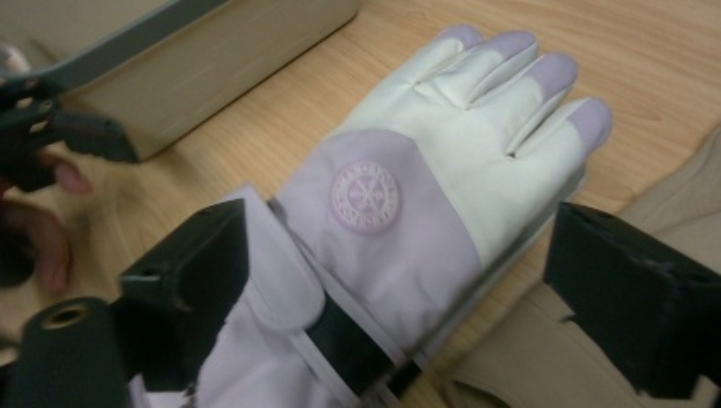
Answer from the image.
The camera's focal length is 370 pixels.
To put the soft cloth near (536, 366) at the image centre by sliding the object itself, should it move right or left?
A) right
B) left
B) left

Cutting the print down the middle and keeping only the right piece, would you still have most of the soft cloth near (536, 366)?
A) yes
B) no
A) yes

